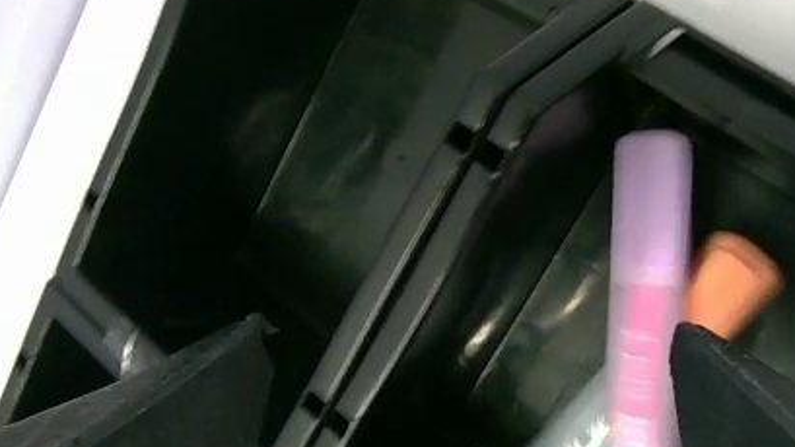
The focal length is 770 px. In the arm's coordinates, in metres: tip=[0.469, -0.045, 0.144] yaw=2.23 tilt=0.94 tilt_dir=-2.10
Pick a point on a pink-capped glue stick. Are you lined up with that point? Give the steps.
Pink-capped glue stick: at (650, 232)
Spot straight below the gripper: (618, 303)
Gap right in the image ≈ 0.009 m
Gap up in the image ≈ 0.022 m
Image right, in the arm's axes = (cos(yaw), sin(yaw)) = (cos(2.23), sin(2.23)) = (-0.612, 0.790)
Image up, in the arm's axes = (-sin(yaw), cos(yaw)) = (-0.790, -0.612)
Move = gap right × image right + gap up × image up = 0.009 × (-0.612, 0.790) + 0.022 × (-0.790, -0.612) = (-0.023, -0.006) m
Goal = tip + move = (0.469, -0.045) + (-0.023, -0.006) = (0.446, -0.051) m
Distance to move = √((-0.023)² + (-0.006)²) = 0.024 m
Lined up (within 0.02 m)? 0.024 ≥ 0.02, so no
